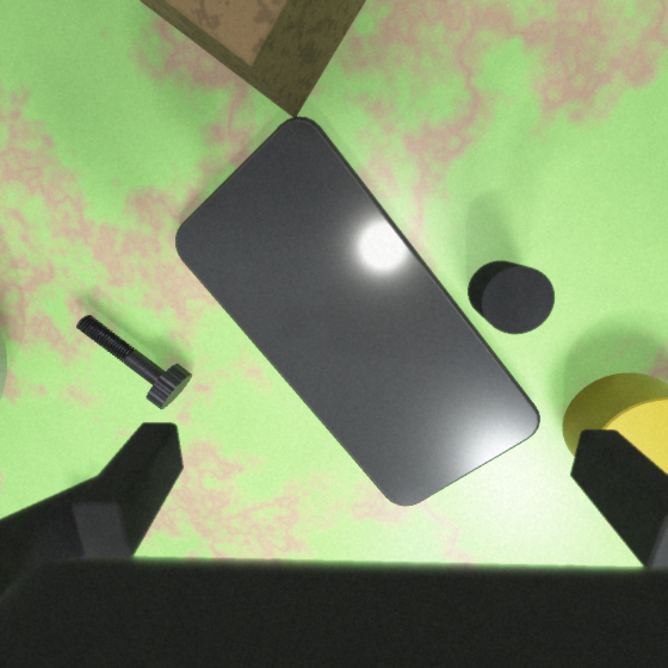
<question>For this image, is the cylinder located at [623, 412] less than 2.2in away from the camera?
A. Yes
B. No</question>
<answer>B. No</answer>
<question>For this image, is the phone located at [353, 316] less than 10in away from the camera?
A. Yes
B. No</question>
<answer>A. Yes</answer>
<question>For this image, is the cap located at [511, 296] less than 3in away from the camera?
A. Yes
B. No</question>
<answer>B. No</answer>
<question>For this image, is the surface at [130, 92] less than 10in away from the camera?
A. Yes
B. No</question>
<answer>A. Yes</answer>
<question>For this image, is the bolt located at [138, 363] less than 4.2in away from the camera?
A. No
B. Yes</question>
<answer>A. No</answer>
